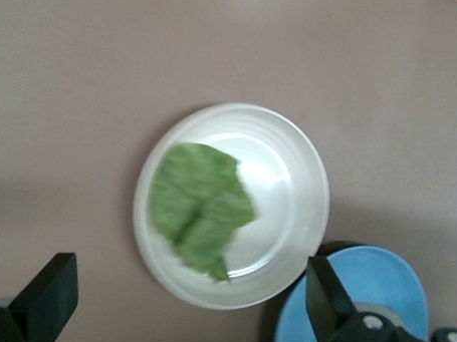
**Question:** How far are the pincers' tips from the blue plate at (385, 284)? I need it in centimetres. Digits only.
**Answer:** 37

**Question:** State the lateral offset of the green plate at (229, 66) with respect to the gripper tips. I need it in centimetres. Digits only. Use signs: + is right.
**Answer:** not found

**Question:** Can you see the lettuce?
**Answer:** yes

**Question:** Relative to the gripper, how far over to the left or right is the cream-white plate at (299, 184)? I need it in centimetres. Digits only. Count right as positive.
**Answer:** +10

